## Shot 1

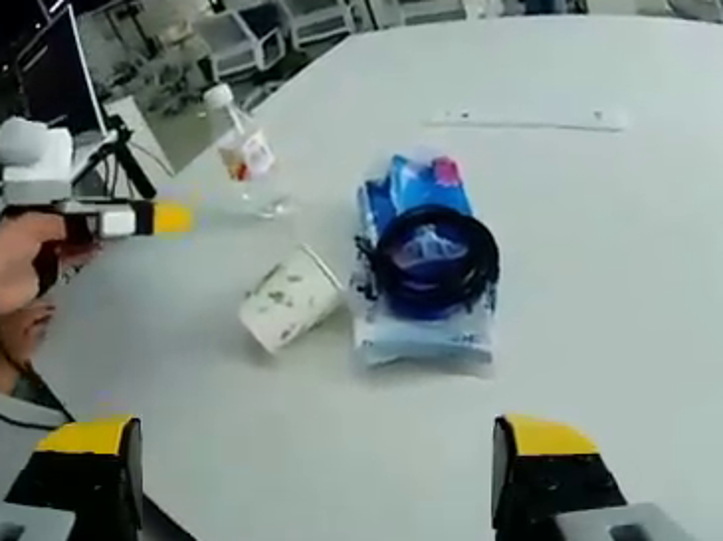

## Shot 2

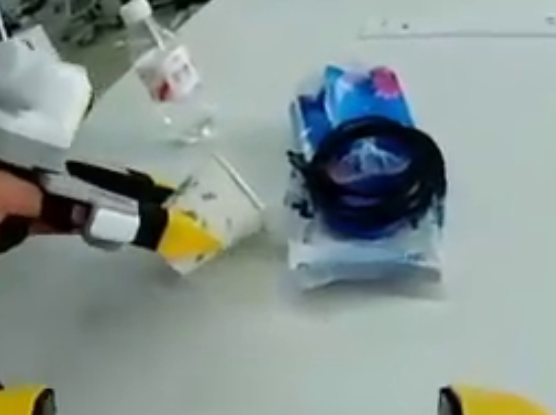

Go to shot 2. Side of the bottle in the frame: left.
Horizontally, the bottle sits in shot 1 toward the left.
